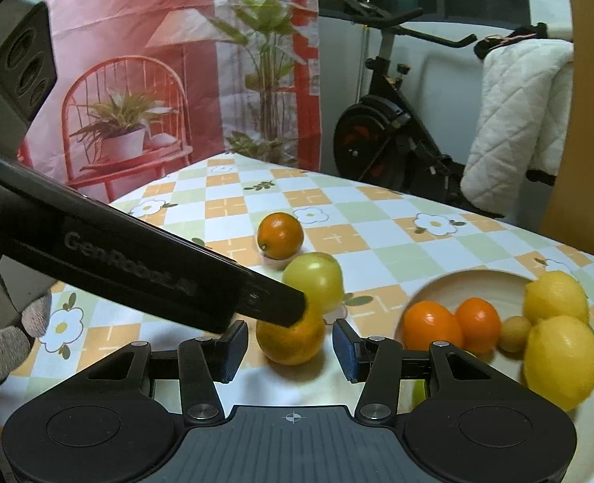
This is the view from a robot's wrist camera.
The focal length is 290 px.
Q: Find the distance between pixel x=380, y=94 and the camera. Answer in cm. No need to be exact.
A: 107
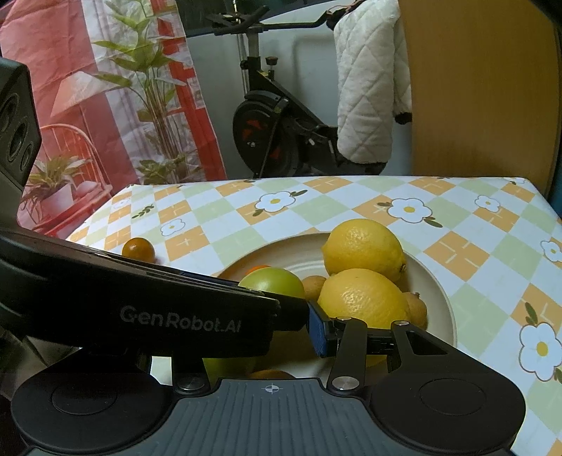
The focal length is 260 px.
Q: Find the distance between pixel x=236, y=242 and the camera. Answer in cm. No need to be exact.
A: 30
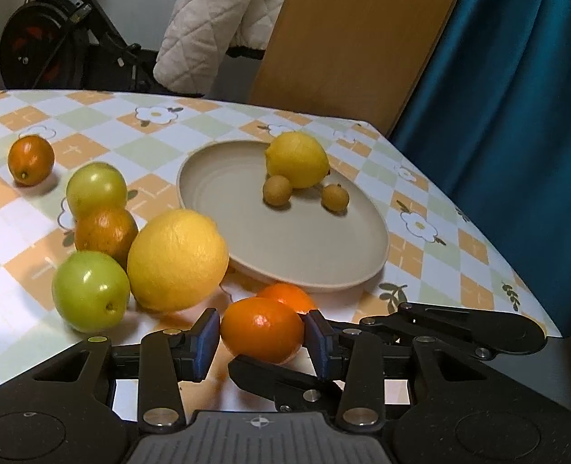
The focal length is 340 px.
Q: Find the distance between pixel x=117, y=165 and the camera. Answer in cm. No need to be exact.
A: 29
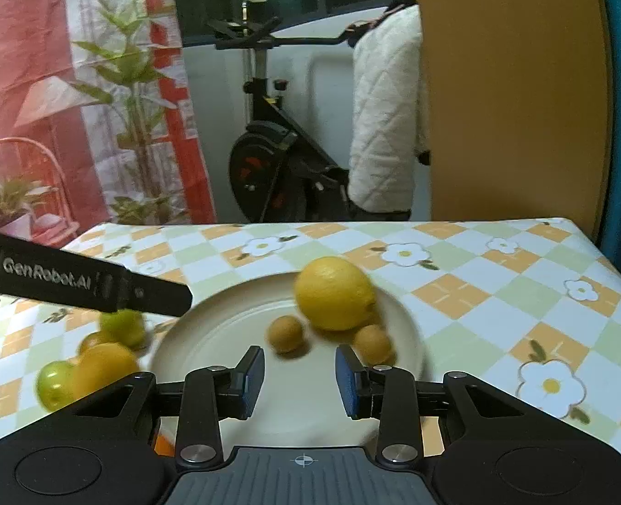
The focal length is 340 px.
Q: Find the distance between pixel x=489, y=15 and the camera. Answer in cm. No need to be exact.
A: 37
